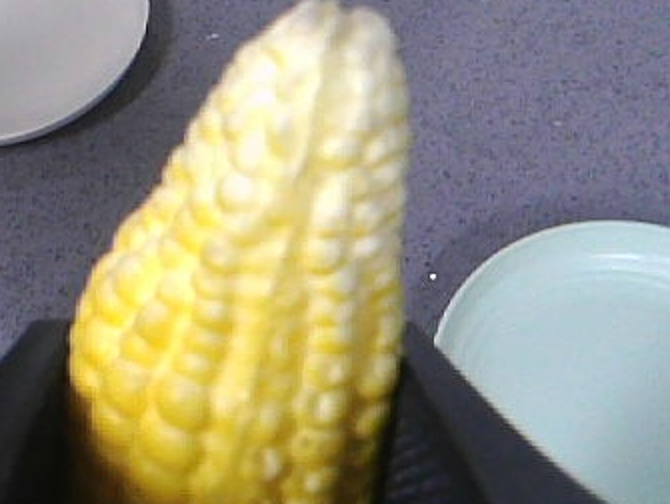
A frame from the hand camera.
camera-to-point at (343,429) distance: 10.5 cm
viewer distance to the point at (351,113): 10.1 cm
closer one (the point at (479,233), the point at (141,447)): the point at (141,447)
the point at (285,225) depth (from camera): 10.0 cm
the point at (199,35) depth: 64.8 cm
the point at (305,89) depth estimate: 9.9 cm
